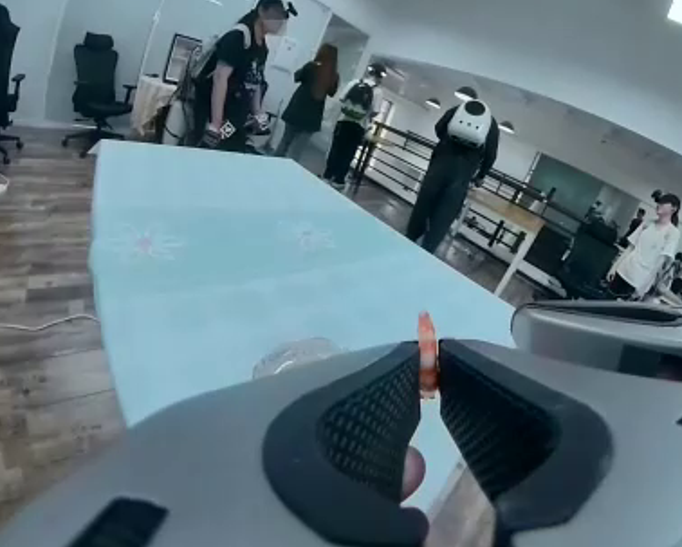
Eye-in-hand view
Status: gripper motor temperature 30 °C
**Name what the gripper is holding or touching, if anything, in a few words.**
A small orange-red item, possibly a shrimp.

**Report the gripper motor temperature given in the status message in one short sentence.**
The gripper motor temperature is 30 °C.

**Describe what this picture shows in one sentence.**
A gripper with dark textured fingers is held over a table with a light blue cover, in a room where several people stand in the background.

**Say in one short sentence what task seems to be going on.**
The gripper seems to be picking up or moving a small orange-red item over the table.

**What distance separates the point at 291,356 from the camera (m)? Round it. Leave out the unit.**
0.4

